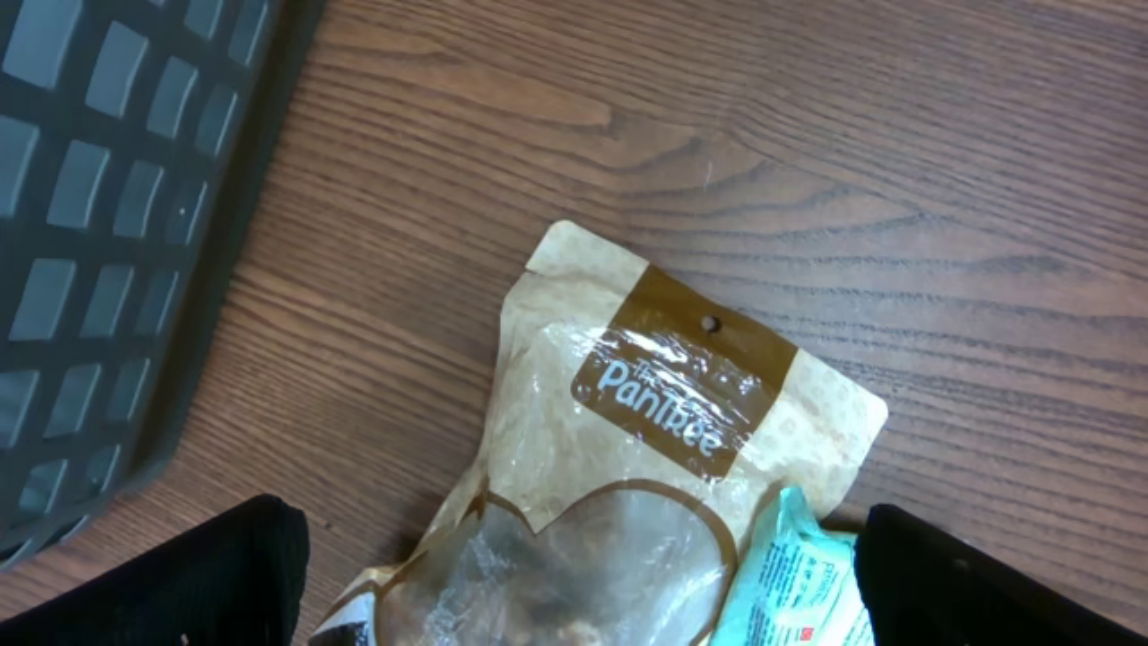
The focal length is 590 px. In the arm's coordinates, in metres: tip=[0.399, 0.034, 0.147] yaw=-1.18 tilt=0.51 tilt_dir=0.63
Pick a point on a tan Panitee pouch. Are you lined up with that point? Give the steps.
Tan Panitee pouch: at (668, 413)
Going straight down, the gripper lands at: (617, 427)
Gap right in the image ≈ 0.018 m
Gap up in the image ≈ 0.005 m
Image right, in the arm's axes = (cos(yaw), sin(yaw)) = (cos(-1.18), sin(-1.18)) = (0.381, -0.925)
Image up, in the arm's axes = (-sin(yaw), cos(yaw)) = (0.925, 0.381)
Move = gap right × image right + gap up × image up = 0.018 × (0.381, -0.925) + 0.005 × (0.925, 0.381) = (0.011, -0.015) m
New position = tip + move = (0.399, 0.034) + (0.011, -0.015) = (0.410, 0.019) m
Length of the move = √(0.011² + (-0.015)²) = 0.019 m
Lined up (within 0.02 m)? 0.019 < 0.02, so yes
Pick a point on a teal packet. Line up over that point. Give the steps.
Teal packet: at (795, 603)
Going straight down, the gripper lands at: (617, 427)
Gap right in the image ≈ 0.064 m
Gap up in the image ≈ -0.060 m
Image right, in the arm's axes = (cos(yaw), sin(yaw)) = (cos(-1.18), sin(-1.18)) = (0.381, -0.925)
Image up, in the arm's axes = (-sin(yaw), cos(yaw)) = (0.925, 0.381)
Move = gap right × image right + gap up × image up = 0.064 × (0.381, -0.925) + (-0.060) × (0.925, 0.381) = (-0.031, -0.082) m
New position = tip + move = (0.399, 0.034) + (-0.031, -0.082) = (0.368, -0.048) m
Length of the move = √((-0.031)² + (-0.082)²) = 0.088 m
Lined up already (within 0.02 m)? 0.088 ≥ 0.02, so no
